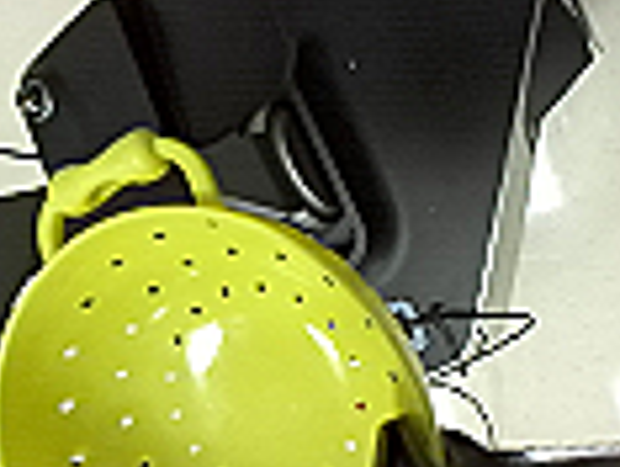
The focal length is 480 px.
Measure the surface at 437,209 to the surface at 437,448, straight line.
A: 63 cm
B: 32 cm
B

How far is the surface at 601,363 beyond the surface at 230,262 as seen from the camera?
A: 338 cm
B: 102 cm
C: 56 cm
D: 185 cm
C

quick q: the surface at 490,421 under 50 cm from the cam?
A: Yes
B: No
B

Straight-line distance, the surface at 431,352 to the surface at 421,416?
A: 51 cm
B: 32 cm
B

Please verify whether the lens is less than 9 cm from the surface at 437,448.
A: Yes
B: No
B

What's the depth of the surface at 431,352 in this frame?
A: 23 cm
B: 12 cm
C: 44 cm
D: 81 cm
C

